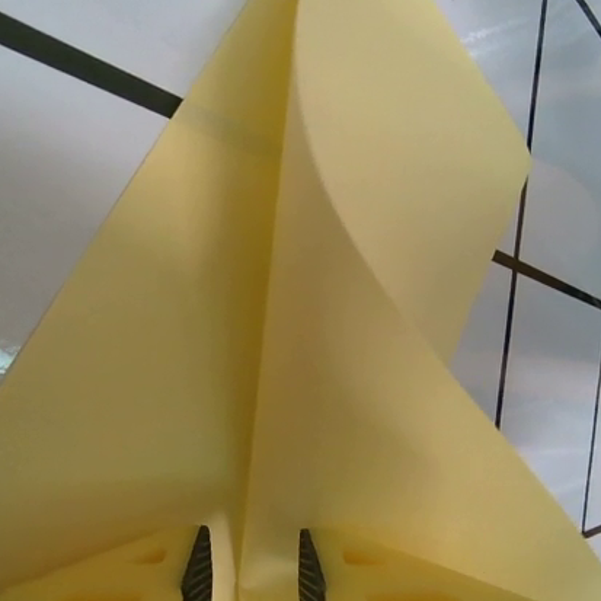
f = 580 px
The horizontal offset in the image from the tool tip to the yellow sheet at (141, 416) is 18 mm left.
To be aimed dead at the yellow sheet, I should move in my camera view up.
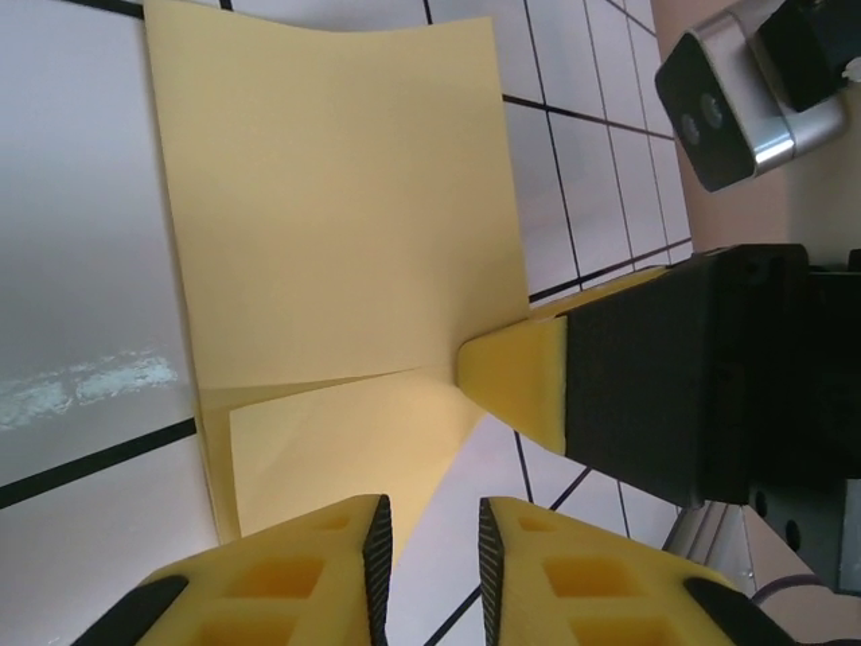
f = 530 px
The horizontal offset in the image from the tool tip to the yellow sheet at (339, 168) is 29 mm left.
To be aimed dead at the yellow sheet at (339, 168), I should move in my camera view up.
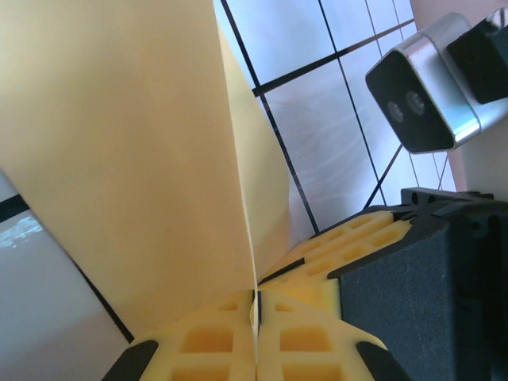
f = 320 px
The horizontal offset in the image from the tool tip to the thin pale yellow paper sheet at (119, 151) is 40 mm left.
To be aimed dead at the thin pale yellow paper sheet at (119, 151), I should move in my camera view up.
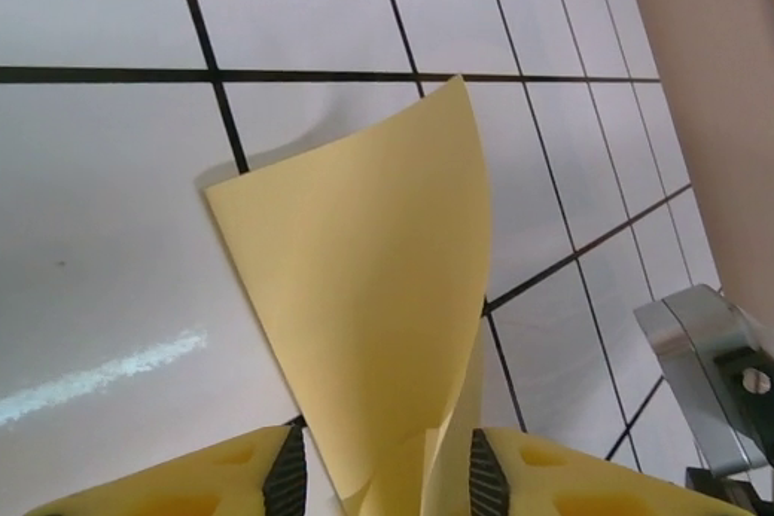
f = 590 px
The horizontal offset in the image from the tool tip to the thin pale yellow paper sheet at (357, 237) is 9 mm left.
